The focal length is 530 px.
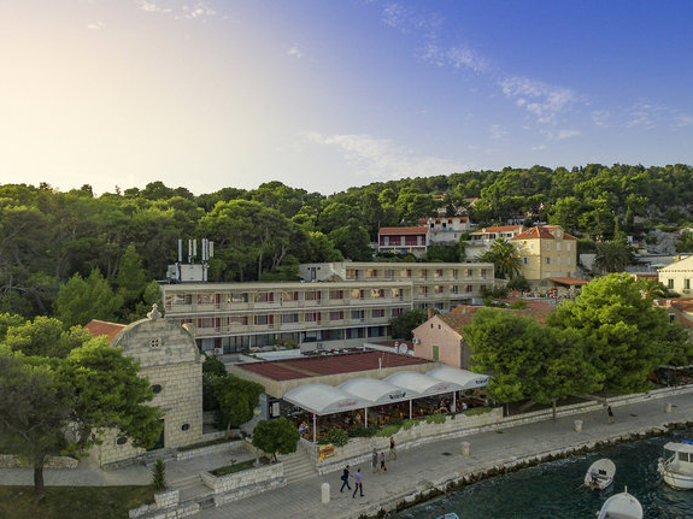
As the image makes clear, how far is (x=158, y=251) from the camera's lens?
5651 cm

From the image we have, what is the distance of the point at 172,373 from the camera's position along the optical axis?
28.8m

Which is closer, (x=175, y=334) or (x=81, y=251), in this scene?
(x=175, y=334)

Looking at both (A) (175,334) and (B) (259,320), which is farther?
(B) (259,320)

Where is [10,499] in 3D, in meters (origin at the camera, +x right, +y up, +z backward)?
(-14.00, -10.00, -22.41)

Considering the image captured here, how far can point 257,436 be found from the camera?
2619 centimetres

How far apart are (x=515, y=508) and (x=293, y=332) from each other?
3264 cm

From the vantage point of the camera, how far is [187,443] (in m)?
29.1

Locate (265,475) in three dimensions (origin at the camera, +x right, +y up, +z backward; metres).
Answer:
(-3.89, -10.44, -25.74)

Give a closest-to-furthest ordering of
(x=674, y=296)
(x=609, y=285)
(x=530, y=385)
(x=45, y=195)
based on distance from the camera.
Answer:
(x=530, y=385)
(x=609, y=285)
(x=45, y=195)
(x=674, y=296)

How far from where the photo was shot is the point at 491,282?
239 ft

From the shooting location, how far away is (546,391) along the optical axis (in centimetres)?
3491

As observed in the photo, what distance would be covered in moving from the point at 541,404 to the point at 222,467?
967 inches

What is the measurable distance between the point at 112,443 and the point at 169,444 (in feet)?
9.95

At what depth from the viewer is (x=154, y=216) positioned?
56627mm

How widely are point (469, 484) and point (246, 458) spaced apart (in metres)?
11.8

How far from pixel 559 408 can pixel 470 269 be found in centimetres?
3436

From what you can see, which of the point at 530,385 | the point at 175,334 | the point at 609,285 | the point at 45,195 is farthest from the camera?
the point at 45,195

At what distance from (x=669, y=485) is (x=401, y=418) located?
1518 centimetres

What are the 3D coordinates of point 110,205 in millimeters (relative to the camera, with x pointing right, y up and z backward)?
(-24957, 5721, -56733)

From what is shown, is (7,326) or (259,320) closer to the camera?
(7,326)

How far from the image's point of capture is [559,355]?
35.8 metres

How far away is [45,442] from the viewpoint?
21.2m
